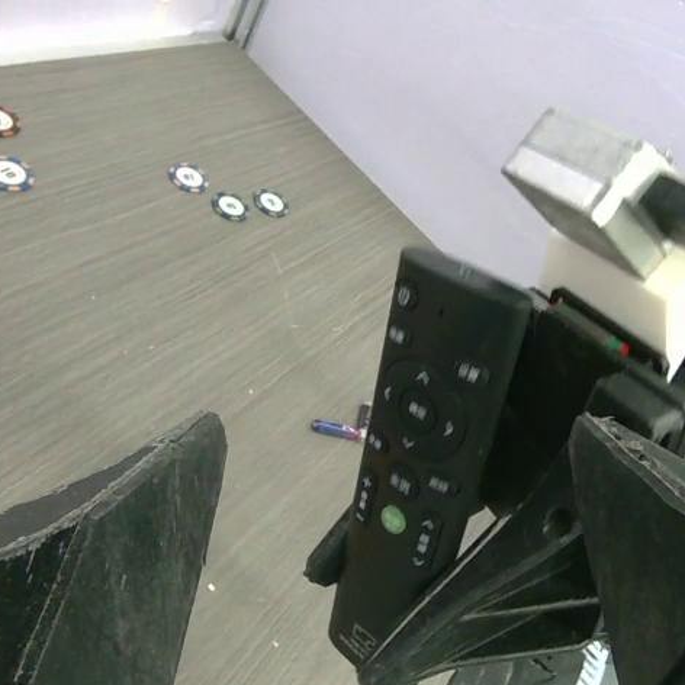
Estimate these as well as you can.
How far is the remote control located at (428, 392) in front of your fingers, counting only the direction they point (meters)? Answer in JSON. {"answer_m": 0.02}
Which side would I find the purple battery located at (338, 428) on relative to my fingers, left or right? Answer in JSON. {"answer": "left"}
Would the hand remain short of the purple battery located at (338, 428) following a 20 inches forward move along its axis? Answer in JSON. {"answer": false}
